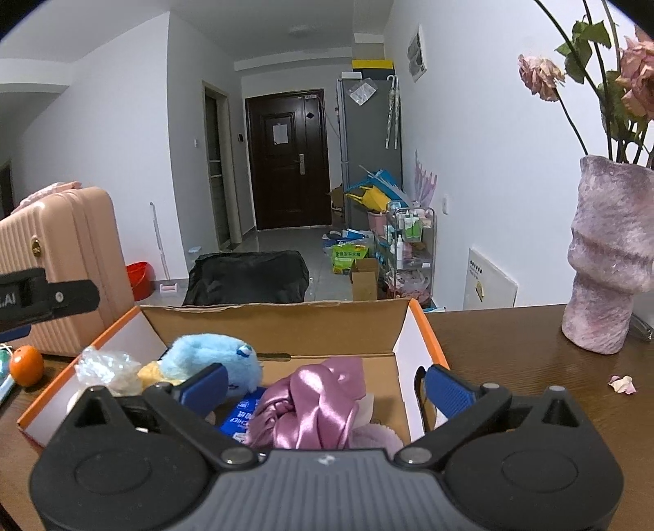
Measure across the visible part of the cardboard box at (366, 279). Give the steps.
Physical size ≈ 17.7 cm
Edge pixels: (350, 279), (377, 279)
Size in the image = 377 − 350 = 27 px
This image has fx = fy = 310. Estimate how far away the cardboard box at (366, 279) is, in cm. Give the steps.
Distance from the camera = focal length × physical size / size in the image = 310 × 17.7 / 27 = 203.2 cm
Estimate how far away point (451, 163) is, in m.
1.367
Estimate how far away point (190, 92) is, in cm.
230.0
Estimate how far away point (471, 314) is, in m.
0.404
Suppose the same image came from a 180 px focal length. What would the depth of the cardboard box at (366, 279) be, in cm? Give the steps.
Distance from the camera = focal length × physical size / size in the image = 180 × 17.7 / 27 = 118.0 cm
